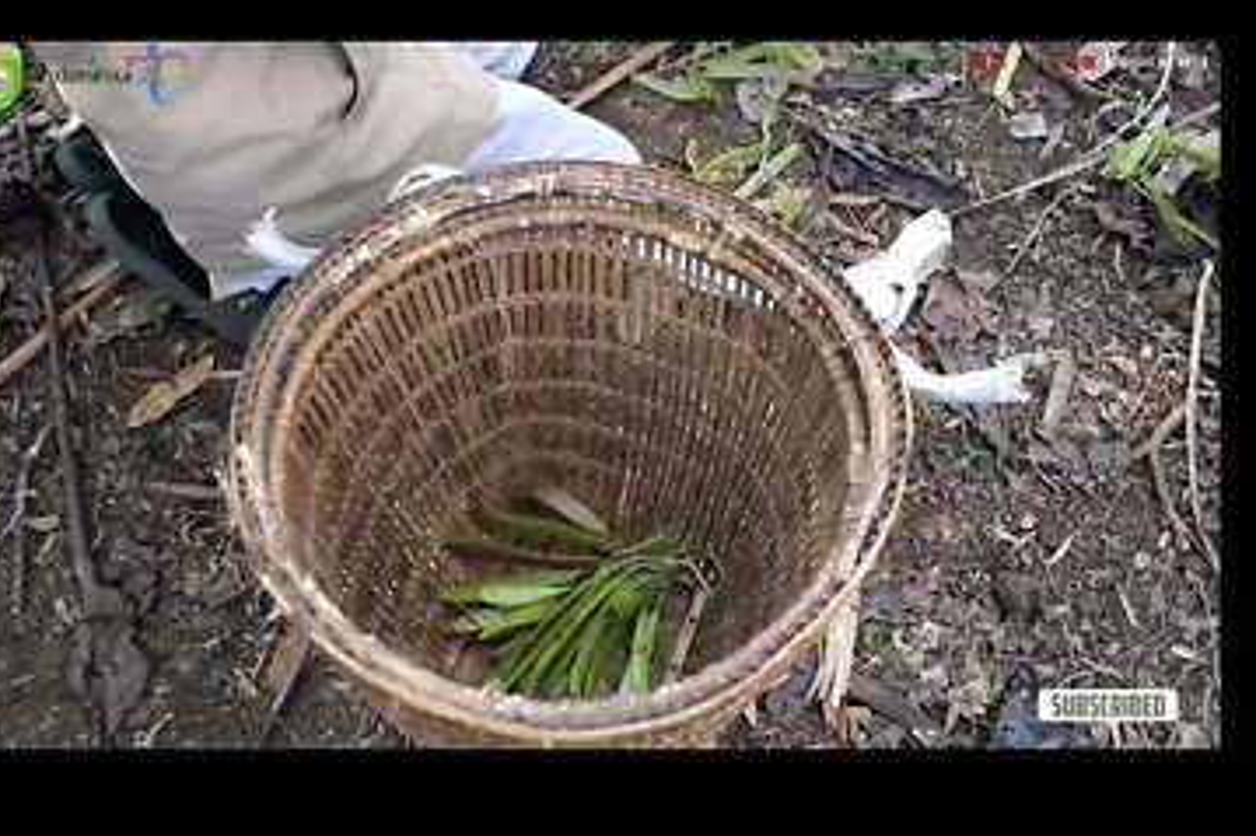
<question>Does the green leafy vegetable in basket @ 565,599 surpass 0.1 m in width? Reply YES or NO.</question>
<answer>YES</answer>
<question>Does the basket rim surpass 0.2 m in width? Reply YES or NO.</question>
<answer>YES</answer>
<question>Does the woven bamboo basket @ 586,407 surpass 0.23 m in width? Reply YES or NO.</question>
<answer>YES</answer>
